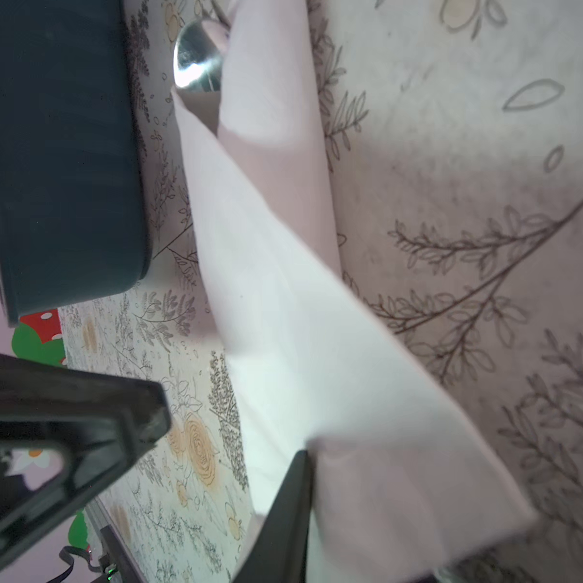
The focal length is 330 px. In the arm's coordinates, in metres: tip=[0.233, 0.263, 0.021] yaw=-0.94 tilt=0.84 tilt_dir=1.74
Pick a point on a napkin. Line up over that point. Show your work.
Napkin: at (406, 519)
Where the gripper would land: (355, 454)
Offset right in the picture ≈ 0.021 m
Offset up in the picture ≈ -0.005 m
Picture right, in the arm's axes = (cos(yaw), sin(yaw)) = (cos(-0.94), sin(-0.94)) = (0.590, -0.808)
Picture up, in the arm's axes = (-sin(yaw), cos(yaw)) = (0.808, 0.590)
Move = offset right * picture right + offset up * picture up = 0.021 * (0.590, -0.808) + (-0.005) * (0.808, 0.590) = (0.008, -0.020) m
New position = tip + move = (0.233, 0.263) + (0.008, -0.020) = (0.241, 0.243) m
Distance to move = sqrt(0.008^2 + (-0.020)^2) = 0.022 m
Lined up to begin with (within 0.02 m)? 0.022 >= 0.02, so no
